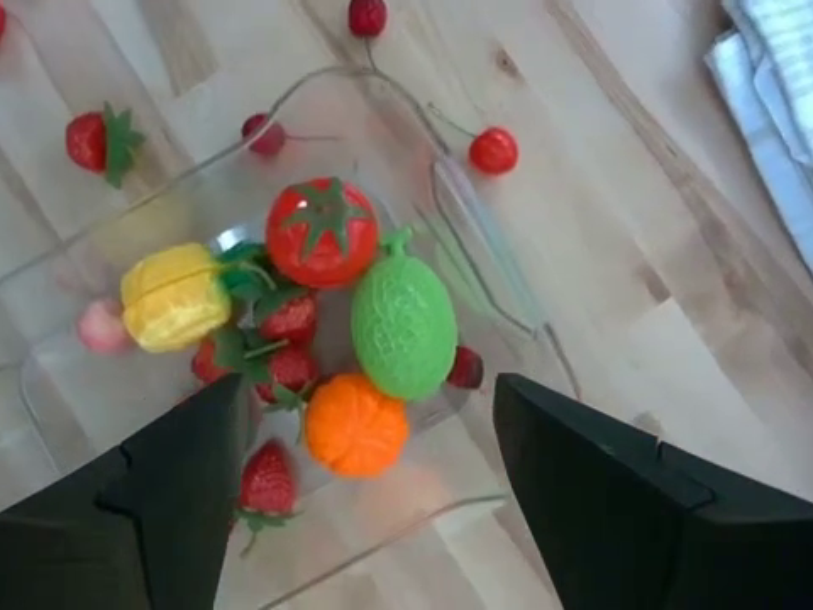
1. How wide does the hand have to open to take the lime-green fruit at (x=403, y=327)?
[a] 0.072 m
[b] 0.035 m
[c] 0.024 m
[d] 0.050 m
[d] 0.050 m
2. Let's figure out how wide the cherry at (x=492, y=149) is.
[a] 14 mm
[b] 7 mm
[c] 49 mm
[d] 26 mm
[d] 26 mm
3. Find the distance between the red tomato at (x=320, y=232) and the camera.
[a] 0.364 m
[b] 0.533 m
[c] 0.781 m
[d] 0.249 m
[d] 0.249 m
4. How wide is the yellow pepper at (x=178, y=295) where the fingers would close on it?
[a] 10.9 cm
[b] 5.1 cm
[b] 5.1 cm
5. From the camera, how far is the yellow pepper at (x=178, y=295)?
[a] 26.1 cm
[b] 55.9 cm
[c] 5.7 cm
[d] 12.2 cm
[a] 26.1 cm
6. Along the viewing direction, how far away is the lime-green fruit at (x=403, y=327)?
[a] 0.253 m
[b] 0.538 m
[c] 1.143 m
[a] 0.253 m
